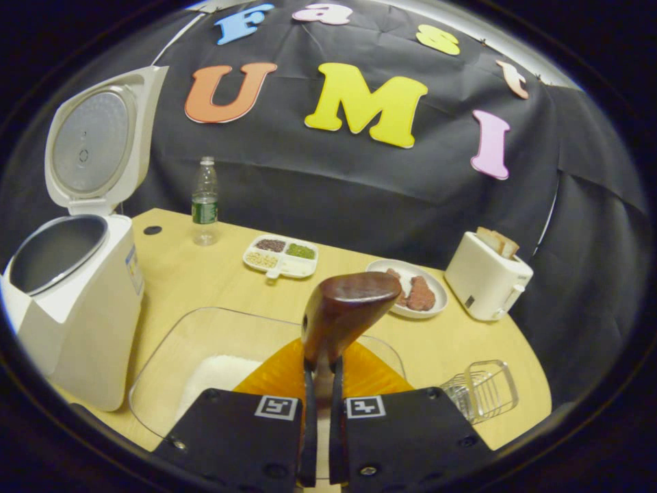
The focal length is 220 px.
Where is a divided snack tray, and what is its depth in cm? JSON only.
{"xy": [280, 257], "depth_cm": 47.6}
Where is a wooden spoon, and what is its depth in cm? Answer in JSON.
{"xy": [349, 301], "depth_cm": 7.3}
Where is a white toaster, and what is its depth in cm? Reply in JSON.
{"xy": [487, 274], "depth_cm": 36.9}
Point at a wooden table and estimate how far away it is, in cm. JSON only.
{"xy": [186, 274], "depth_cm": 36.0}
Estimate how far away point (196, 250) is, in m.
0.439
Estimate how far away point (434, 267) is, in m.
0.747
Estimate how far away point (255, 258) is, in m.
0.448
